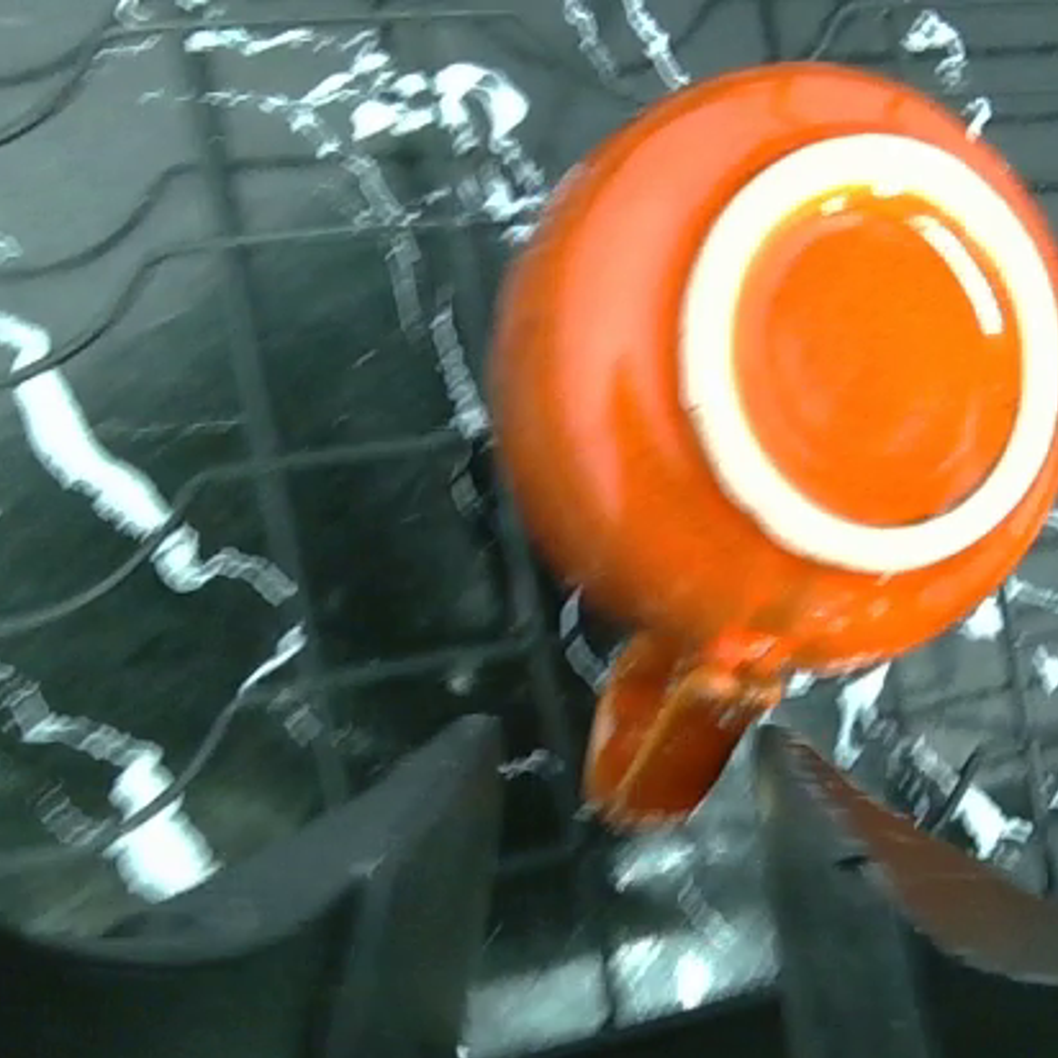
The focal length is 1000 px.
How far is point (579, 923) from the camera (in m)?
0.194
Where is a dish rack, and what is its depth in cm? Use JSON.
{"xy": [252, 489], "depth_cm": 18.0}
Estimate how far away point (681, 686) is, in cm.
13.9
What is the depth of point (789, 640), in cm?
12.8
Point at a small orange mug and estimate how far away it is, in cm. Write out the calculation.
Location: (805, 386)
Edge pixels: (709, 81), (860, 665)
Size in pixels = sqrt((860 - 709)^2 + (665 - 81)^2) = 603 px
True size ≈ 7.7 cm
Depth = focal length * true size / size in pixels = 1000 * 7.7 / 603 = 12.8 cm
